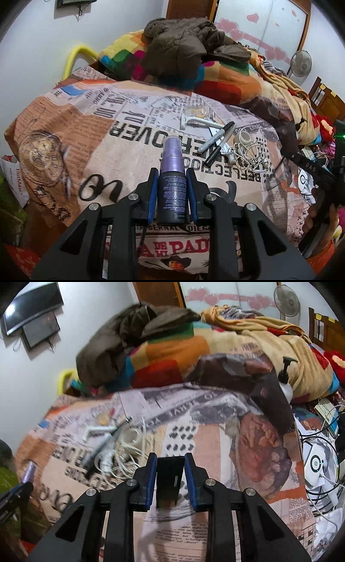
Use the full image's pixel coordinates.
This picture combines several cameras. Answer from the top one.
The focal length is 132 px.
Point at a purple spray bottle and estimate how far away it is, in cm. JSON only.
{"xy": [172, 172], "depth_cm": 10.6}
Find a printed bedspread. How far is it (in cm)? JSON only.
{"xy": [107, 133], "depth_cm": 24.5}
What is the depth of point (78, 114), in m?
0.264
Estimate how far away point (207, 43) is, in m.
0.413
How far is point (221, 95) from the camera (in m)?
0.436
